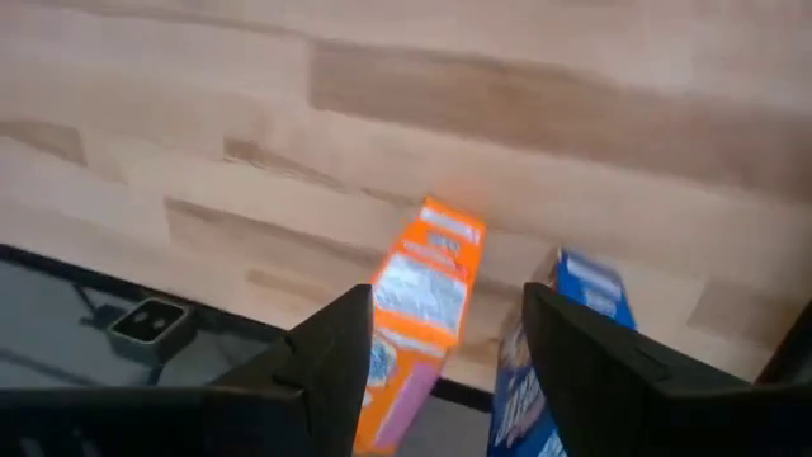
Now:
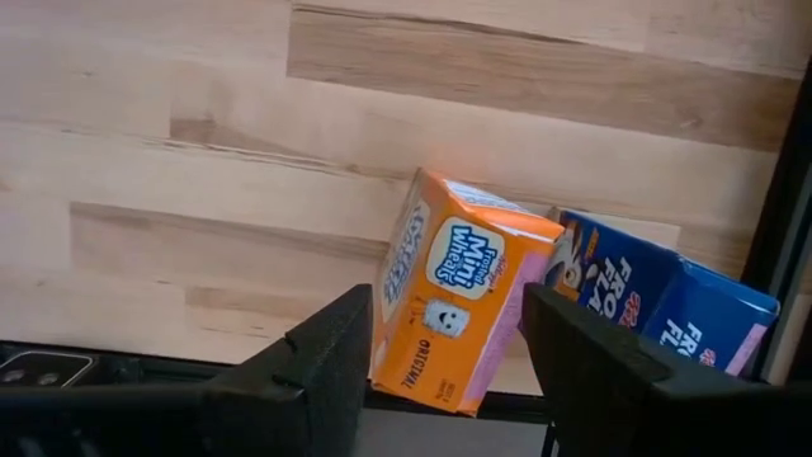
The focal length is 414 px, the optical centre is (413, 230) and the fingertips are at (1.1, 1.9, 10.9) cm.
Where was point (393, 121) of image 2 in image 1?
[404, 152]
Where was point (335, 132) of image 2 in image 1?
[352, 159]
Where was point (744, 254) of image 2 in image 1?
[784, 327]
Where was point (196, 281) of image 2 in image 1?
[252, 265]
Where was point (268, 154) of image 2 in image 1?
[297, 173]
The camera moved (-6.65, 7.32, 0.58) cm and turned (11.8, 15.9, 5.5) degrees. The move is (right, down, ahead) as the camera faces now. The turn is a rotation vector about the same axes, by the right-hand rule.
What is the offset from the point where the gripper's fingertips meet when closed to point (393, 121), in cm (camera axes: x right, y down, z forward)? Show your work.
In image 1: (404, 152)
Lens distortion: small
Without the rotation = (404, 152) rotated by (-11.8, -15.9, -5.5) degrees = (283, 244)
Disparity in y = 244 - 121 = 123 px
Pixels from centre = 244 - 230 = 14 px
Depth = (focal length × move down - pixels from centre × move ahead) / disparity = (414 × 7.32 - 14 × 0.58) / 123 = (3030.48 - 8.12) / 123 = 3022.36 / 123 = 24.6 cm
Right of the camera = (x - centre x) × depth / focal length = (393 - 413) × 24.6 / 414 = -1.2 cm
Down from the camera = (y - centre y) × depth / focal length = (121 - 230) × 24.6 / 414 = -6.5 cm
Offset = (right, down, depth) - fingertips = (-1.2, -6.5, 24.6) - (1.1, 1.9, 10.9) = (-2.3, -8.4, 13.7) cm
If I closed now, would that point be between the fingertips? no
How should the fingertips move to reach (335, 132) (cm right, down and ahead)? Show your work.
In image 1: (352, 159)
Lens distortion: small
Without the rotation = (352, 159) rotated by (-11.8, -15.9, -5.5) degrees = (225, 255)
Disparity in y = 255 - 132 = 123 px
Pixels from centre = 255 - 230 = 25 px
Depth = (focal length × move down - pixels from centre × move ahead) / disparity = (414 × 7.32 - 25 × 0.58) / 123 = (3030.48 - 14.5) / 123 = 3015.98 / 123 = 24.5 cm
Right of the camera = (x - centre x) × depth / focal length = (335 - 413) × 24.5 / 414 = -4.6 cm
Down from the camera = (y - centre y) × depth / focal length = (132 - 230) × 24.5 / 414 = -5.8 cm
Offset = (right, down, depth) - fingertips = (-4.6, -5.8, 24.5) - (1.1, 1.9, 10.9) = (-5.7, -7.7, 13.6) cm
If I closed now, would that point be between the fingertips? no
